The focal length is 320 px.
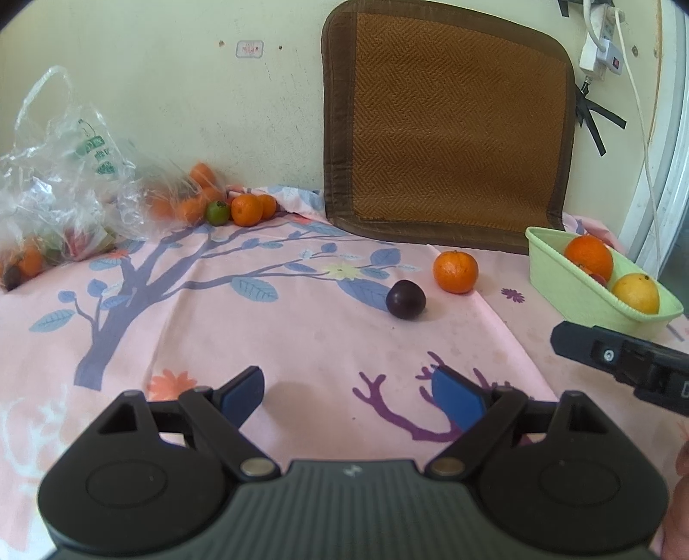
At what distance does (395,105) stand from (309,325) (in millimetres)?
308

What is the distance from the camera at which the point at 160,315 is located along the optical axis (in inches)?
7.52

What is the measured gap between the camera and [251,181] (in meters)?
0.40

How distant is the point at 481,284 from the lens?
289mm

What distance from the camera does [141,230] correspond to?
272 millimetres

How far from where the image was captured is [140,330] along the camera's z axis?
178mm

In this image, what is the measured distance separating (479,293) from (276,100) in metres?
0.33

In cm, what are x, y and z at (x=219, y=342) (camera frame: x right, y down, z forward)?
(-8.1, 2.8, 18.4)

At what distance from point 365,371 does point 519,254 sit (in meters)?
0.30

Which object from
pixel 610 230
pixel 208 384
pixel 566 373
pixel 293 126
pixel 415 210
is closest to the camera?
pixel 208 384

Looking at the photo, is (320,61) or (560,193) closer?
(320,61)

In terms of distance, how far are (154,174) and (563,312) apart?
1.461 feet

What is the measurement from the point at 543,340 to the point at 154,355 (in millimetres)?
279

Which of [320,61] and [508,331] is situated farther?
[320,61]

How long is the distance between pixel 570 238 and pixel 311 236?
0.31 m

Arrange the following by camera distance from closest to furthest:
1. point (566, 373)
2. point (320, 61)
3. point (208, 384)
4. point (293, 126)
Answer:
point (208, 384) → point (566, 373) → point (320, 61) → point (293, 126)

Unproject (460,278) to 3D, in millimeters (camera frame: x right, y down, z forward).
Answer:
(88, -14, 254)

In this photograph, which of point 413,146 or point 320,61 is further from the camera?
point 413,146

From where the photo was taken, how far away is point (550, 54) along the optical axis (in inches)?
11.81

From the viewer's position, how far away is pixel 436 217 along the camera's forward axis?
41.8 centimetres

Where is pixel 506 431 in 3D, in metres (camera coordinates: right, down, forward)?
(0.040, 0.035, 0.072)

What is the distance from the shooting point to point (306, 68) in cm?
32.3

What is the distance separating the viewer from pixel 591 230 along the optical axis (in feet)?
1.54
